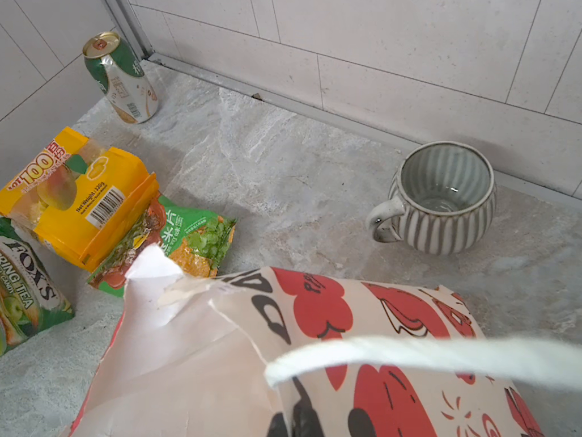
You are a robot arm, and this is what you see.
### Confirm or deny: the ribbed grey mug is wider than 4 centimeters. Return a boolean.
true

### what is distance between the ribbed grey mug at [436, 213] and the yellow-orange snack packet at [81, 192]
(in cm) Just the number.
39.0

